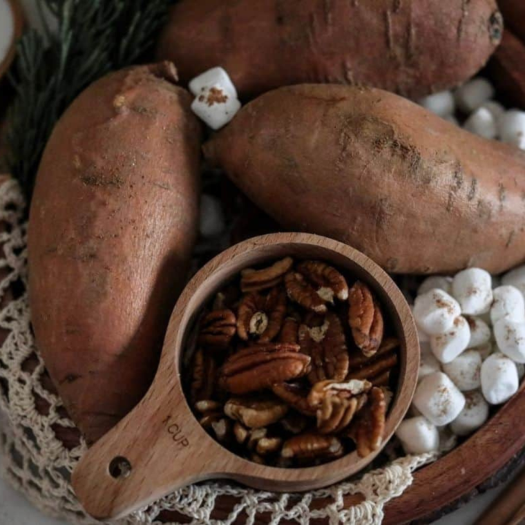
- the pile of pecans seen at (293, 367) distance to camera (cm): 41
- the pecan half seen at (262, 367) depth value (cm): 41
- distance from the measuring cup handle seen at (145, 458) to the pecan half seen at (262, 367) (cm): 5
- the measuring cup handle depth estimate (cm): 39
- pixel (468, 399) → the sweet potato seen at (114, 240) length (cm): 15
